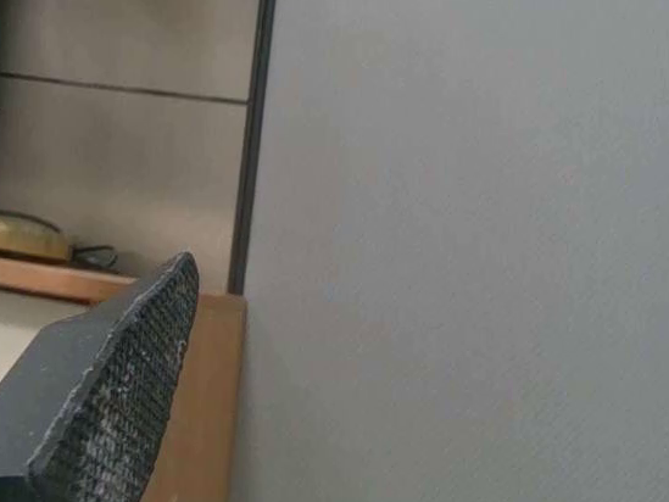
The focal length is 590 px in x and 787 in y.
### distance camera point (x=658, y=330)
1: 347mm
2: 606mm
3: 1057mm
2

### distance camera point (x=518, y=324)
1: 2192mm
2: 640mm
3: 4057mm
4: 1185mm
2

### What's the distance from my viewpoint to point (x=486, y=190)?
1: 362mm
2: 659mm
2

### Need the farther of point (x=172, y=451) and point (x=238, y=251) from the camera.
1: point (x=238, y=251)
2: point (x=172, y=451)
1

